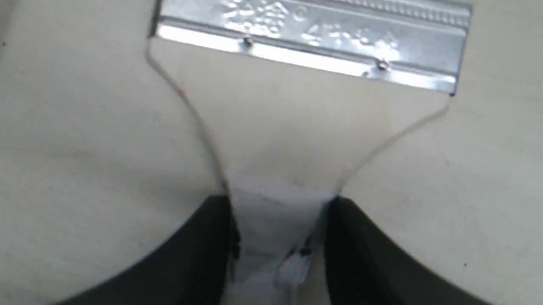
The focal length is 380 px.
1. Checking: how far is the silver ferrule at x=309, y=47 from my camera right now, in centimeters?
11.2 centimeters
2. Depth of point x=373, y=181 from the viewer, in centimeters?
11.5 centimeters
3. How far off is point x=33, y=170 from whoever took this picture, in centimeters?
11.2 centimeters
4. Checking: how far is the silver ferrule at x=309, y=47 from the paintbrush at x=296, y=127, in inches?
0.9 inches
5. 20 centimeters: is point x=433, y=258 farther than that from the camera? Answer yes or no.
No
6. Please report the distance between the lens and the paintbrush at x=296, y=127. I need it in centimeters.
11.2 centimeters
